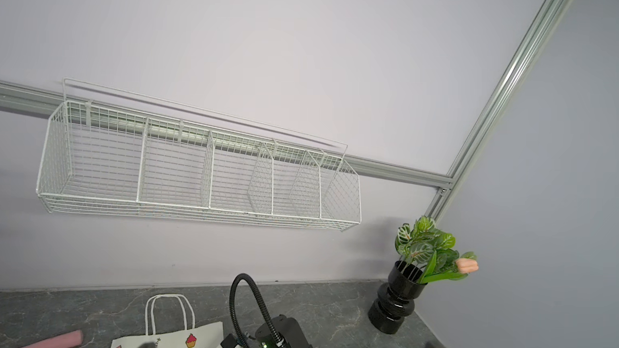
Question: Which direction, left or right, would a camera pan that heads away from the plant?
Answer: Left

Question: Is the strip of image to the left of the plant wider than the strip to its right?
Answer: Yes

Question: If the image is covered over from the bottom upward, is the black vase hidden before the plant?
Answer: Yes

